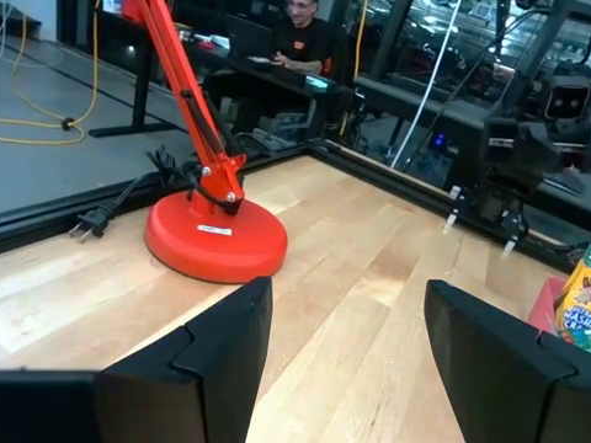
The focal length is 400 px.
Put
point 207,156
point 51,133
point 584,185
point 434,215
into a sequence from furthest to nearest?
1. point 51,133
2. point 584,185
3. point 434,215
4. point 207,156

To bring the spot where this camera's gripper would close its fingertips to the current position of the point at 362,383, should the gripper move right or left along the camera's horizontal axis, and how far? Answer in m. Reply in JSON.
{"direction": "right", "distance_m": 0.040}

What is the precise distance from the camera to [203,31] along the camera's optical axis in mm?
2820

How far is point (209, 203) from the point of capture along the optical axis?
16.54 inches

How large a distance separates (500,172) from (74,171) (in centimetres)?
231.4

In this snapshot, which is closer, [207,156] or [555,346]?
[555,346]

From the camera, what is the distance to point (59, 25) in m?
4.229

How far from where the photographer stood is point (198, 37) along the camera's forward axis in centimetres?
257.5

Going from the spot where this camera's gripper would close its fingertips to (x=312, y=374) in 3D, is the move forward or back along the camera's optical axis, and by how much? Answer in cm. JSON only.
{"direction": "forward", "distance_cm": 20.1}

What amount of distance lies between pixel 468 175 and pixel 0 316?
102.0 centimetres

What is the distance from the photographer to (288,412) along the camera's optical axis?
273 mm

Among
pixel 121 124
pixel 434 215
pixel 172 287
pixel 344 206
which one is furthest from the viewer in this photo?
pixel 121 124

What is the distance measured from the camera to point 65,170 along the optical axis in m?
2.286

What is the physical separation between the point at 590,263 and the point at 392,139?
2.595 feet

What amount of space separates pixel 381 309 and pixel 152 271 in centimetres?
23.0

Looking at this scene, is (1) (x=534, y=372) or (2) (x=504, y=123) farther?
(2) (x=504, y=123)

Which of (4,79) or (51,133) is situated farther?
(4,79)

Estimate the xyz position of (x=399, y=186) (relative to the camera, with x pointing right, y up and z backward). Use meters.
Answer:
(0.204, 0.069, -0.775)

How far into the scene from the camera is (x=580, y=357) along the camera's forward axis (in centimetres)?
6.2

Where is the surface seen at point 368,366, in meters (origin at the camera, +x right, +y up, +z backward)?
(0.062, -0.123, -0.335)

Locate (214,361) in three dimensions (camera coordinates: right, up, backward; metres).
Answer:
(-0.013, -0.022, -0.064)

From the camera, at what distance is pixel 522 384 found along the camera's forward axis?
0.063 meters

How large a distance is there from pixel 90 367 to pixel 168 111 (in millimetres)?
3709

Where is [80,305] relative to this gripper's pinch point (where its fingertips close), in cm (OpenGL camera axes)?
(-17.7, -4.4, -19.7)

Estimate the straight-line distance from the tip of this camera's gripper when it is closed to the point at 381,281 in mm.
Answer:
370

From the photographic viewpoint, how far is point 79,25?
4223 millimetres

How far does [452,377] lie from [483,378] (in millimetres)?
14
